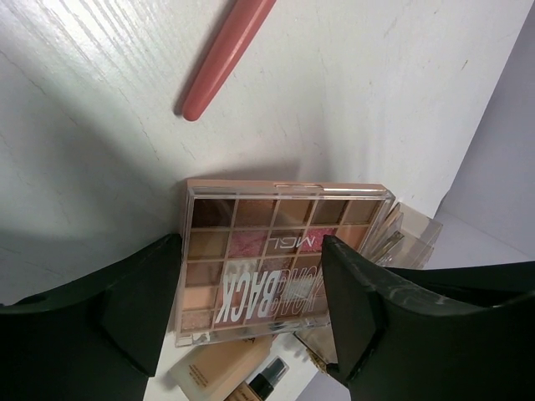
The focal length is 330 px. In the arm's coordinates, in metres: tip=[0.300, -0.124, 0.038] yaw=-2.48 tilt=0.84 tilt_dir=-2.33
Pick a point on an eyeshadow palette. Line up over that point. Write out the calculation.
Eyeshadow palette: at (252, 279)
Where the gripper would land: (243, 235)
Error right in the image ~ 0.001 m
Error up in the image ~ -0.033 m
Image right, in the arm's axes = (cos(yaw), sin(yaw)) = (cos(-2.48), sin(-2.48)) = (-0.789, -0.614)
Image up, in the arm's axes = (-sin(yaw), cos(yaw)) = (0.614, -0.789)
Move = error right * image right + error up * image up = 0.001 * (-0.789, -0.614) + (-0.033) * (0.614, -0.789) = (-0.021, 0.025) m
New position = tip + move = (0.300, -0.124) + (-0.021, 0.025) = (0.279, -0.099) m
Length of the move = sqrt((-0.021)**2 + 0.025**2) = 0.033 m
Lined up to begin with (within 0.02 m)? 0.033 >= 0.02, so no
